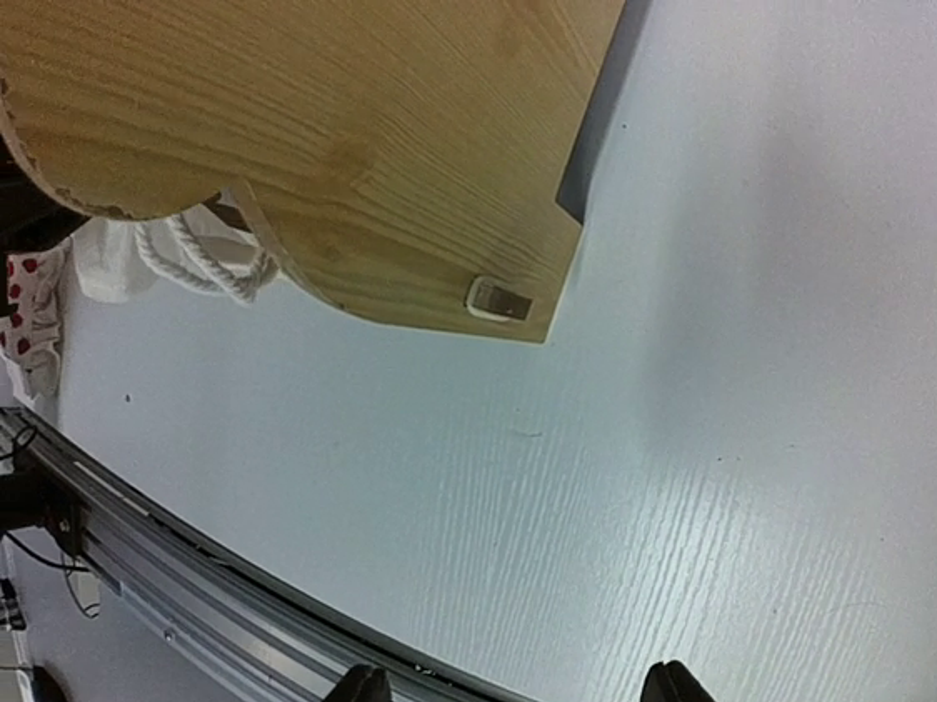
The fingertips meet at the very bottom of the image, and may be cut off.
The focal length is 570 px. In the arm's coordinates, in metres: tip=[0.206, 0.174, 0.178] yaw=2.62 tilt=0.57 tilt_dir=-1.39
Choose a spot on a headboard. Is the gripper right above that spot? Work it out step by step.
Headboard: at (334, 134)
Spot straight below the gripper: (668, 496)
Error right in the picture ≈ -0.047 m
Error up in the picture ≈ 0.112 m
Picture right, in the arm's axes = (cos(yaw), sin(yaw)) = (cos(2.62), sin(2.62)) = (-0.867, 0.498)
Picture up, in the arm's axes = (-sin(yaw), cos(yaw)) = (-0.498, -0.867)
Move = error right * picture right + error up * picture up = -0.047 * (-0.867, 0.498) + 0.112 * (-0.498, -0.867) = (-0.015, -0.121) m
New position = tip + move = (0.206, 0.174) + (-0.015, -0.121) = (0.191, 0.053) m
Length of the move = sqrt((-0.015)^2 + (-0.121)^2) = 0.122 m
Lined up (within 0.02 m)? 0.122 >= 0.02, so no
